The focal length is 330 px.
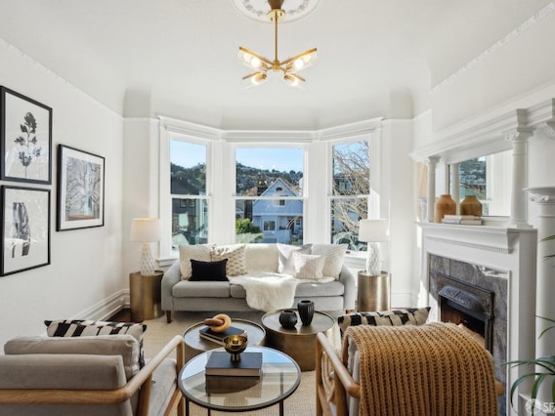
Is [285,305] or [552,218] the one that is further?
[285,305]

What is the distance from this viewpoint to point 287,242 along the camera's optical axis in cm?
518

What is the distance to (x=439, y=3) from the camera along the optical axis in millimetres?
2606

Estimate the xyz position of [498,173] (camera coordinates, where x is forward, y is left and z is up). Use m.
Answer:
(2.47, -1.64, 0.26)

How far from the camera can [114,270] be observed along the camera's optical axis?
13.9 feet

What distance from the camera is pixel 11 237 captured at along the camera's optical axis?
254 cm

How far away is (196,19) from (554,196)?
114 inches

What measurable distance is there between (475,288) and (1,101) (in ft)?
12.3

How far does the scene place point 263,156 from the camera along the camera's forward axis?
5200 mm

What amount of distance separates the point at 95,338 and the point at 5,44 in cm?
238

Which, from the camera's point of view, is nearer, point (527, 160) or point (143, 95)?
point (527, 160)

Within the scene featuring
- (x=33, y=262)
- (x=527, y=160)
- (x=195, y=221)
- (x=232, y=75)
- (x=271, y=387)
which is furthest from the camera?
(x=195, y=221)

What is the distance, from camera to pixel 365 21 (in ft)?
9.40

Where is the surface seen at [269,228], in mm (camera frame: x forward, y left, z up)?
(5200, 129, -312)

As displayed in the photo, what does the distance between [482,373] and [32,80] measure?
3670 millimetres

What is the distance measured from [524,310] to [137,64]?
13.7 feet

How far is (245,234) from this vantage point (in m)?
5.19

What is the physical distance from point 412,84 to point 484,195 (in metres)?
2.05

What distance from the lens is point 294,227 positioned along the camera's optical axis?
519cm

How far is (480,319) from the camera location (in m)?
2.48

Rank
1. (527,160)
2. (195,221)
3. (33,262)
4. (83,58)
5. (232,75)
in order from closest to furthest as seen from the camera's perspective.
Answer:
(527,160) → (33,262) → (83,58) → (232,75) → (195,221)

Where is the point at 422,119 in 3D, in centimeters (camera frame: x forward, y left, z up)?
(410, -178, 109)

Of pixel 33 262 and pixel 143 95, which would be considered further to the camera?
pixel 143 95
